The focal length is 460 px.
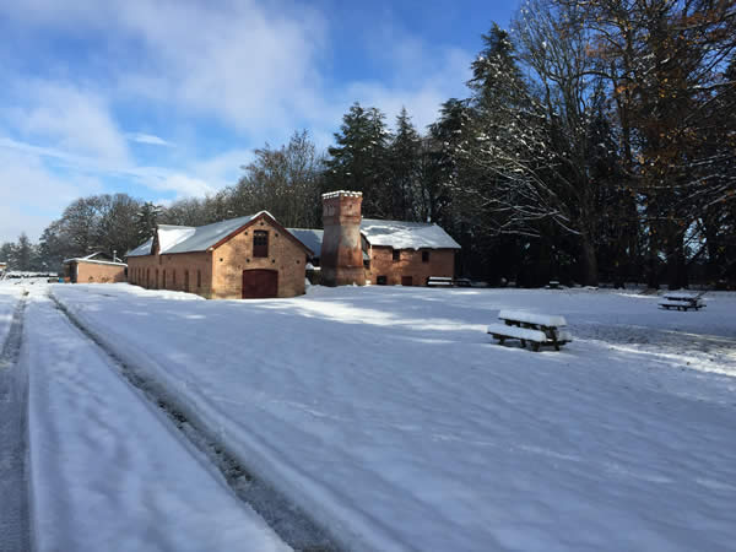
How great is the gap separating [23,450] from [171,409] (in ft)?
5.96

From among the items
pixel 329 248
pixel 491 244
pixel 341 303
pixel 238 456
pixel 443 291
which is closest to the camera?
pixel 238 456

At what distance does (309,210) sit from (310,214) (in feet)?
1.93

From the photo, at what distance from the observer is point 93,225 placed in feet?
246

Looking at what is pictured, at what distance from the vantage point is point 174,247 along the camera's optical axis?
37.1 m

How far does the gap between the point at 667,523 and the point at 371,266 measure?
3755 cm

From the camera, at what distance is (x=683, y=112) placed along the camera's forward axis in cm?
1065

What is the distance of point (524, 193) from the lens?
1312 inches

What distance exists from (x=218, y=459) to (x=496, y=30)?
162 ft

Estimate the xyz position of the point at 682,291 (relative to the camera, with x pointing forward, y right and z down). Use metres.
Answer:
(26.61, 18.28, 0.89)

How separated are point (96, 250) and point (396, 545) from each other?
82649mm

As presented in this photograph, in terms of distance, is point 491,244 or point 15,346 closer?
point 15,346

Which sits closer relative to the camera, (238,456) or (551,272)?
(238,456)

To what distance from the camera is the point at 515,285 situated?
45469 millimetres

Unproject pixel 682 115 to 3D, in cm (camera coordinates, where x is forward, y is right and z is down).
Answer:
(1062, 730, -371)

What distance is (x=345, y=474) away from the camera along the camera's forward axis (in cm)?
460

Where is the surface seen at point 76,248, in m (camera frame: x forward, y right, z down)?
(74.19, -47.20, -4.47)

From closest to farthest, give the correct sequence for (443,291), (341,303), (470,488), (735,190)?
(470,488)
(735,190)
(341,303)
(443,291)

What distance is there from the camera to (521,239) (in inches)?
1684

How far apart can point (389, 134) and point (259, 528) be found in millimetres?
57524

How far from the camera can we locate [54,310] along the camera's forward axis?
18.8m

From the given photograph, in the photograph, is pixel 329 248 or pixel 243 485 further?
pixel 329 248

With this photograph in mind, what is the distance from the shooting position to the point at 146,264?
42969 millimetres
